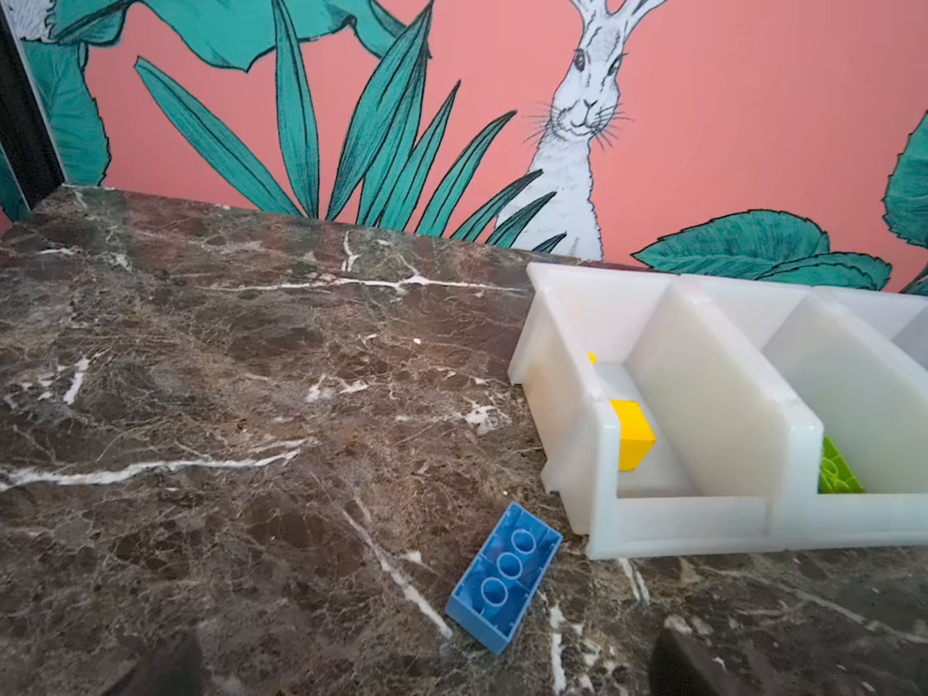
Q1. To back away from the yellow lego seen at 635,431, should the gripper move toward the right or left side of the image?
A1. left

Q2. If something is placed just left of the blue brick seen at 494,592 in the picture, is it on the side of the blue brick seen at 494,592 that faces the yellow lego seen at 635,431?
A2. no

